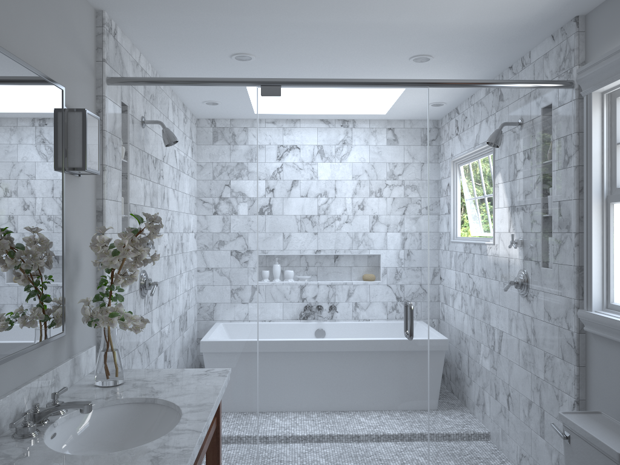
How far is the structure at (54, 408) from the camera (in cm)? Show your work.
Edge pixels: (12, 437), (92, 402)
Physical size ≈ 28.7 cm
Size in pixels = √((92 − 12)² + (437 − 402)²) = 87 px
Focal length ≈ 540 px
Depth = focal length × physical size / size in pixels = 540 × 28.7 / 87 = 178.1 cm
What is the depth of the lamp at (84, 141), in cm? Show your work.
Edge pixels: (82, 109), (82, 174)
Physical size ≈ 27.1 cm
Size in pixels = 174 − 109 = 65 px
Depth = focal length × physical size / size in pixels = 540 × 27.1 / 65 = 225.1 cm
